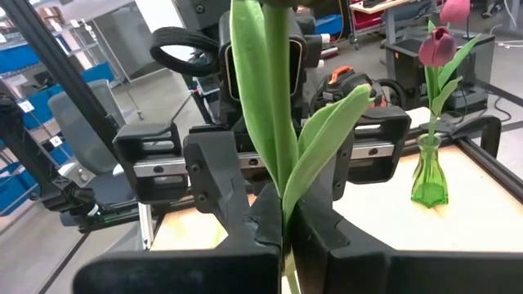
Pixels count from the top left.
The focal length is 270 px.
> How much left-right adjustment before the fingers are lined up with the green vase at x=429, y=176 in millimetres?
273 mm right
> Estimate the distance between the camera and the green vase at x=429, y=176. Use millimetres.
448 mm
